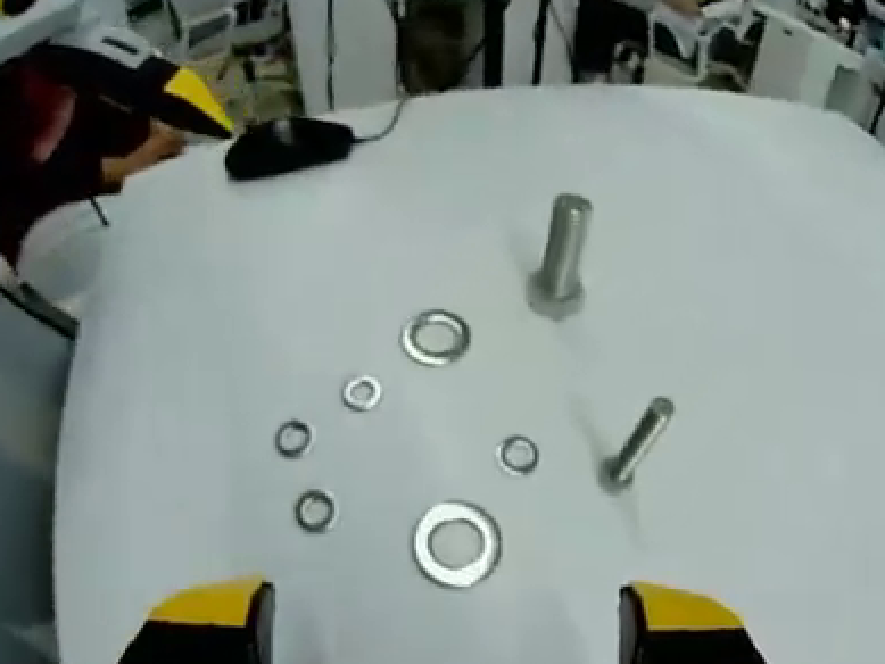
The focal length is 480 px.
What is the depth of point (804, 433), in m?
0.202
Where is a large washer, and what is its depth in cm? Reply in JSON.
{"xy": [460, 546], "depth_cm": 18.4}
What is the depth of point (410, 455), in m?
0.208
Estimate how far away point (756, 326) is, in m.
0.245
